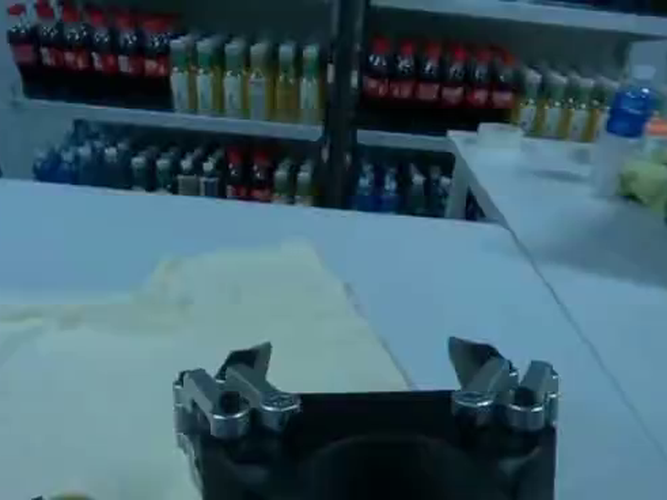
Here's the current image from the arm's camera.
<question>Estimate depth: pixel [235, 60].</question>
<answer>4.1 ft</answer>
<question>Estimate depth: pixel [434, 161].</question>
<answer>4.9 ft</answer>
<question>Estimate depth: pixel [484, 192].</question>
<answer>2.4 ft</answer>
<question>Estimate depth: pixel [299, 154].</question>
<answer>4.9 ft</answer>
<question>Estimate depth: pixel [7, 25].</question>
<answer>4.2 ft</answer>
<question>Estimate depth: pixel [237, 41].</question>
<answer>4.2 ft</answer>
<question>What's the depth to pixel [564, 196]?</question>
<answer>2.4 ft</answer>
